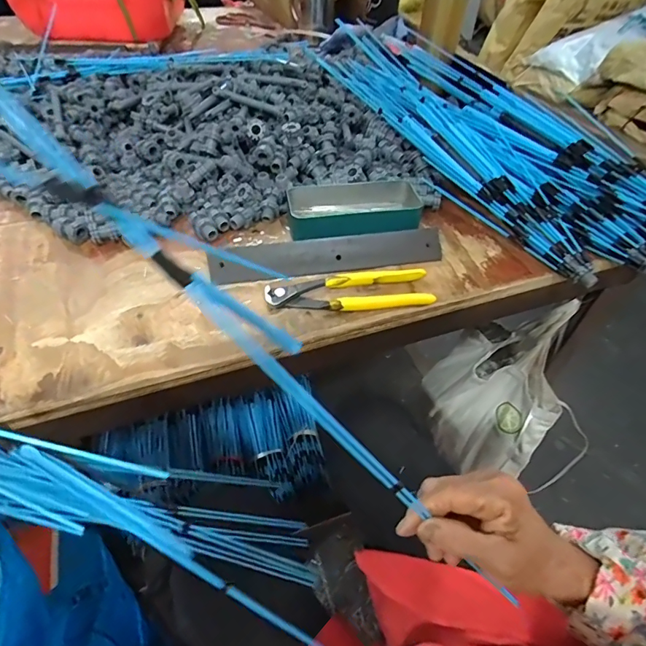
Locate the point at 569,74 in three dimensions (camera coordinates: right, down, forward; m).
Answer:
(1.170, -1.177, 2.048)

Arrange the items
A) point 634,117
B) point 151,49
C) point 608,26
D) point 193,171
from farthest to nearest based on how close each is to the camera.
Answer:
point 634,117, point 608,26, point 151,49, point 193,171

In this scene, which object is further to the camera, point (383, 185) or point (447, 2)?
point (447, 2)

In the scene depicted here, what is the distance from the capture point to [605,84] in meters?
2.007

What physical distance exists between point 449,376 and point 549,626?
19.56 inches

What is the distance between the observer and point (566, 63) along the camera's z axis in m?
2.026

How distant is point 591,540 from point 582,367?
1.478m

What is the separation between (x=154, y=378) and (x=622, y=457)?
1297 millimetres

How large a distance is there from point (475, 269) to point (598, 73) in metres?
2.148

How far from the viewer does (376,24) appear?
891 millimetres

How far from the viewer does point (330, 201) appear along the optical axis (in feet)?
1.839

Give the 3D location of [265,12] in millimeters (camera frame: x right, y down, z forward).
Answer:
(-155, -832, 1159)

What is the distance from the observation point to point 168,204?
0.513m

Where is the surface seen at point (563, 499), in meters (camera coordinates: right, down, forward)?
(0.619, 0.455, 1.112)

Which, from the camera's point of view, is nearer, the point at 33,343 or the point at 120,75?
the point at 33,343

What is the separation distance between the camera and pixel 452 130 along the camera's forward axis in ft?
1.803

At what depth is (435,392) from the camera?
848 millimetres

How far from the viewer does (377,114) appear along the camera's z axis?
0.596m

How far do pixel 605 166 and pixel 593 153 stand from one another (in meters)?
0.020

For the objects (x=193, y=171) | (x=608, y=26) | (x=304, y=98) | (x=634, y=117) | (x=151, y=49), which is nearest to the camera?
(x=193, y=171)

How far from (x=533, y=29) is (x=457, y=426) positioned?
2168mm

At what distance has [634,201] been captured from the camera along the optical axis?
1.518ft

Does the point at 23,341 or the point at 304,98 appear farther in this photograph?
the point at 304,98
